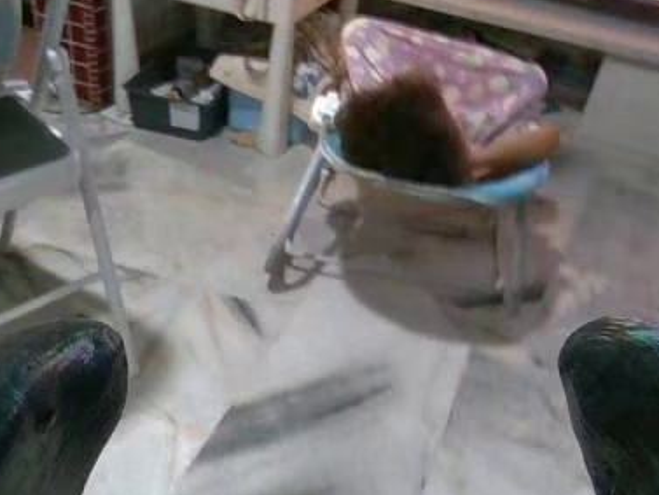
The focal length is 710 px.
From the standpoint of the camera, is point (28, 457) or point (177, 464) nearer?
point (28, 457)

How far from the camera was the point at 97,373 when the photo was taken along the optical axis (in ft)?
0.288

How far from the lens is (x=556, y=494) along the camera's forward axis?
1.017 m

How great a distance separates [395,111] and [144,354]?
551 mm

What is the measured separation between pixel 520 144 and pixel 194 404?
64.5 centimetres

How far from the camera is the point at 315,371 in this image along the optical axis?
1.154 m

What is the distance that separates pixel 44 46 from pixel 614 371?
35.58 inches

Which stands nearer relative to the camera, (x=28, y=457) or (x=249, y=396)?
(x=28, y=457)

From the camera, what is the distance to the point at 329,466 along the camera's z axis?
1.004 metres

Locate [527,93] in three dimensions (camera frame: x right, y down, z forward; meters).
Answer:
(0.352, -0.273, 1.320)

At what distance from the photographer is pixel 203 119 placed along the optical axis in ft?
5.570

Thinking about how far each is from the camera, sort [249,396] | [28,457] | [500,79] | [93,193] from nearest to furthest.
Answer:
[28,457] → [93,193] → [249,396] → [500,79]

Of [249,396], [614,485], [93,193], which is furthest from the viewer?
[249,396]

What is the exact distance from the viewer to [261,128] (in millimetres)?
1700

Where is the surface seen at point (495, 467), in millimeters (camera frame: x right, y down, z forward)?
(244, 325, 1040)

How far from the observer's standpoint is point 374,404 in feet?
3.639

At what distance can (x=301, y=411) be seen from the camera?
1.080 m

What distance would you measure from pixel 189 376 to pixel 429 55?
72.5 cm

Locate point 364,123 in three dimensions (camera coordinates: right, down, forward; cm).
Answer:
(5.0, -18.1, 106.7)

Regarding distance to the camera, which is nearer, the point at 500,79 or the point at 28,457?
the point at 28,457

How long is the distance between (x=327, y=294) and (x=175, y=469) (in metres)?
0.466

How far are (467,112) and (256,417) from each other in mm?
682

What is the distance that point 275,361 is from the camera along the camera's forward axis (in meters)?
1.161
